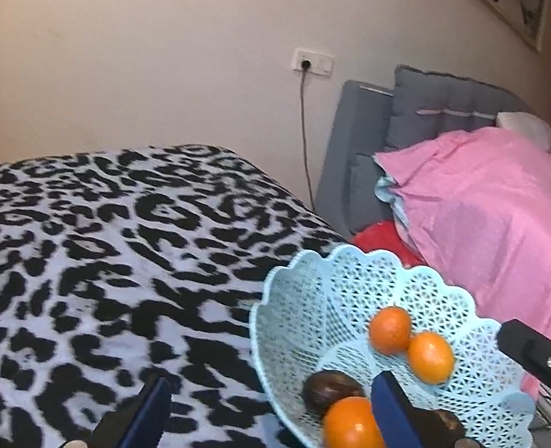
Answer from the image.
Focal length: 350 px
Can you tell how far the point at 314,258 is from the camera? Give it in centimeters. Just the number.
27
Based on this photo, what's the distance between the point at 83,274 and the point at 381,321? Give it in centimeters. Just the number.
25
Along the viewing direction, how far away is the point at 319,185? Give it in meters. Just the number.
1.56
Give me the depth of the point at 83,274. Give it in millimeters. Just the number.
264
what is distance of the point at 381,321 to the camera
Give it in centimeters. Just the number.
26
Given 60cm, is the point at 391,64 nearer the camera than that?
Nope.
